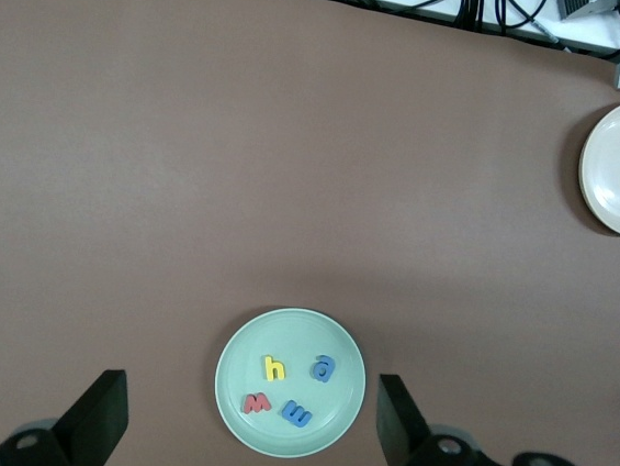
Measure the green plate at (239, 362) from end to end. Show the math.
True size ≈ 19.8 cm
Edges: (290, 308), (290, 457)
Size in the image = 457 - 308 = 149 px
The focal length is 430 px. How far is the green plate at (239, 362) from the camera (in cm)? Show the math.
Depth = focal length · true size / size in the image = 430 · 19.8 / 149 = 57.1 cm
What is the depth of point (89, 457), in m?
0.122
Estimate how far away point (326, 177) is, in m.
0.586
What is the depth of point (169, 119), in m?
0.563
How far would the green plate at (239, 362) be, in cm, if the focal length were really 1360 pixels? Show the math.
Depth = focal length · true size / size in the image = 1360 · 19.8 / 149 = 180.7 cm
